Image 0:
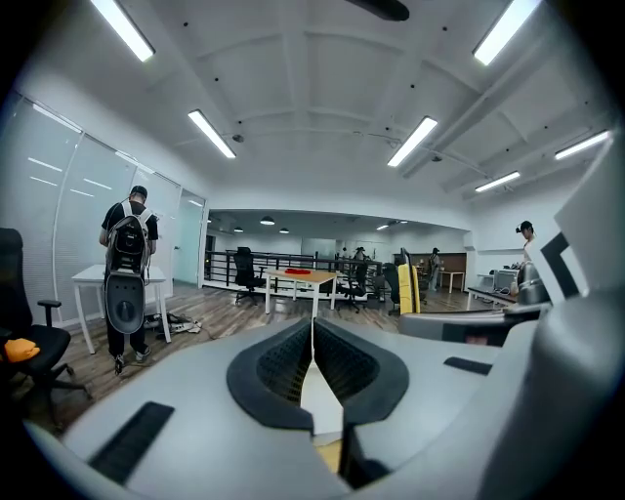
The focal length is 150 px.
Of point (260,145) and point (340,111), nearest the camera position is point (340,111).
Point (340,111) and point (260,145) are 6 feet apart.
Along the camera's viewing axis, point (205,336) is 5 feet out.
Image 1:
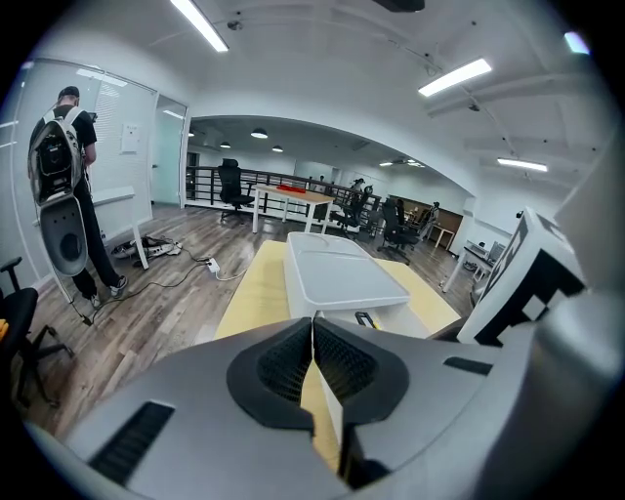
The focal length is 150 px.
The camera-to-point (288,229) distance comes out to 9 feet.
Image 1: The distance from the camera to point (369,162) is 14 feet.
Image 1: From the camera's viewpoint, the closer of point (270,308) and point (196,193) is point (270,308).
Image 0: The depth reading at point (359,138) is 9 feet.
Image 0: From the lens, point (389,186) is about 11 feet away.
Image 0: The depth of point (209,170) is 10 feet.
